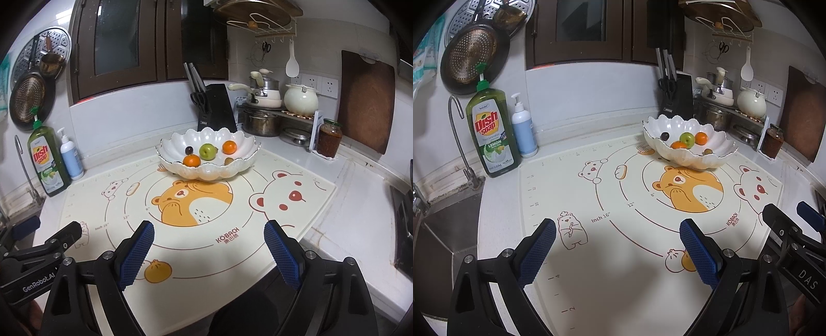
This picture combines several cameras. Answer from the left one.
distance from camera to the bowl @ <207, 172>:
330 millimeters
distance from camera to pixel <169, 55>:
528 millimeters
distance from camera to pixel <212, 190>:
359 millimeters
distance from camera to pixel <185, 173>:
347 millimeters
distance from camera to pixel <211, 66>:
672 millimeters
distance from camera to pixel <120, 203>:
324 millimeters
